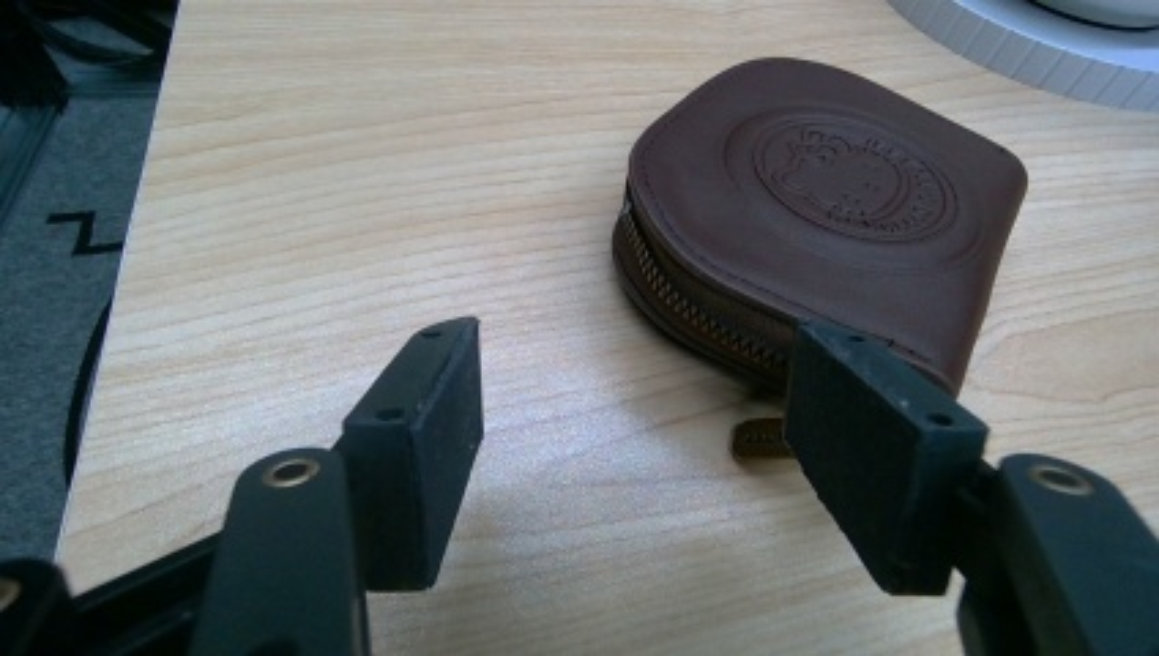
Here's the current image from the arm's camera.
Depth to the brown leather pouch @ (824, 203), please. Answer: 13.6 cm
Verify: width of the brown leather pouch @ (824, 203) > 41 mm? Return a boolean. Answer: True
